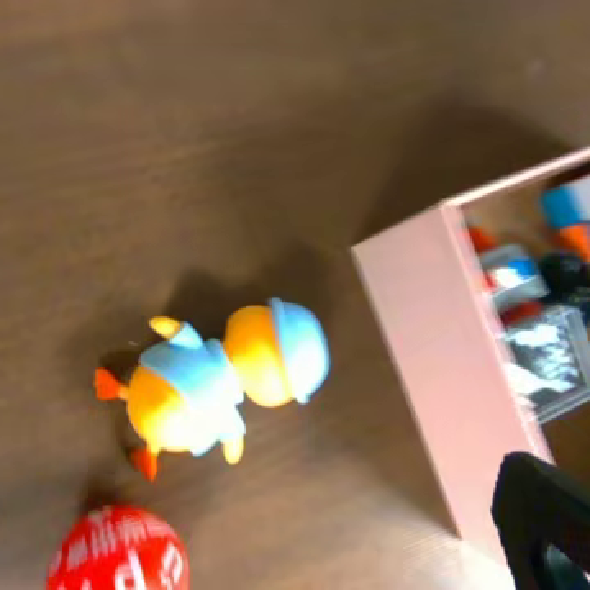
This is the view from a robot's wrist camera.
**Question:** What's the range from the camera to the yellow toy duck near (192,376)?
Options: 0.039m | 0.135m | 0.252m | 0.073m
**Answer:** 0.252m

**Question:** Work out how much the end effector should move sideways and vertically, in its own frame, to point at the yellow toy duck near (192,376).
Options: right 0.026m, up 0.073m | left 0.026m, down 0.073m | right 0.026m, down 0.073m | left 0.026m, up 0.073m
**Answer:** left 0.026m, down 0.073m

